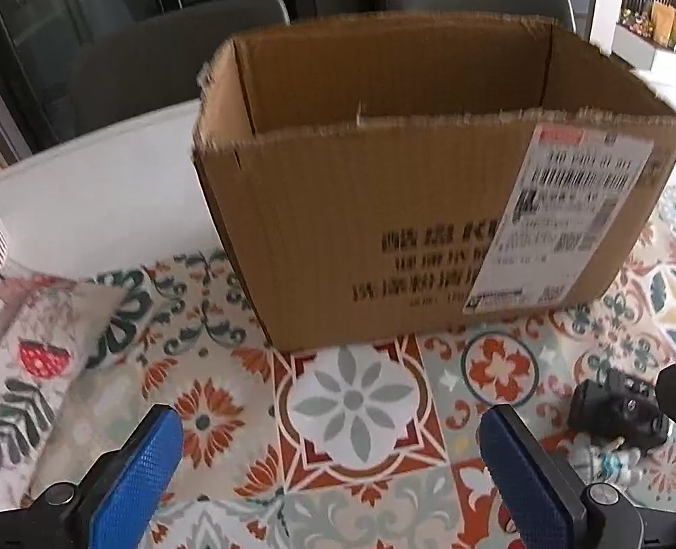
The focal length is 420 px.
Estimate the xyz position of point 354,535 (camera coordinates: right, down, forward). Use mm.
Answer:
(9, 137, 188)

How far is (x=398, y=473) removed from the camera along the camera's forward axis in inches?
8.20

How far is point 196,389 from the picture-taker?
0.251 meters

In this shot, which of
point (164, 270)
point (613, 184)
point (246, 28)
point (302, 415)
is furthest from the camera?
point (246, 28)

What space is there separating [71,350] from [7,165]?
1.624m

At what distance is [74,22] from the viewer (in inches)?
41.40

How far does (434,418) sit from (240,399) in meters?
0.118

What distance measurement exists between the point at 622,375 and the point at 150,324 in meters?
0.310

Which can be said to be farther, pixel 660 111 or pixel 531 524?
pixel 660 111

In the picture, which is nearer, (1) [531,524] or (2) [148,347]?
(1) [531,524]

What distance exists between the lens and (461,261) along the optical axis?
0.670 ft

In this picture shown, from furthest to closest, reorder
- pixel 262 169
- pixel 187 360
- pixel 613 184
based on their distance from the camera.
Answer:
pixel 187 360 > pixel 613 184 > pixel 262 169

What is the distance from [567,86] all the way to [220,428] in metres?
0.331

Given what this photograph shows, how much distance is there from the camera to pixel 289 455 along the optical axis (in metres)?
0.220

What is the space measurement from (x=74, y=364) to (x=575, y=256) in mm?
329

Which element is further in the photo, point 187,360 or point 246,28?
point 246,28

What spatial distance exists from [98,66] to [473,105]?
554 millimetres

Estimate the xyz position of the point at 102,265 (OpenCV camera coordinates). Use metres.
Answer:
(-0.211, -0.011, 0.333)

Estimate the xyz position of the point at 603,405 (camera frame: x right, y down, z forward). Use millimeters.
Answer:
(149, 71, 191)

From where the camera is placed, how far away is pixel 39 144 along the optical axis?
1.365 m

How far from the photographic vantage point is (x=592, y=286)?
240 mm

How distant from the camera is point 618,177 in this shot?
16.8 centimetres

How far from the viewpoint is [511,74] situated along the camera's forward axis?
0.881 feet
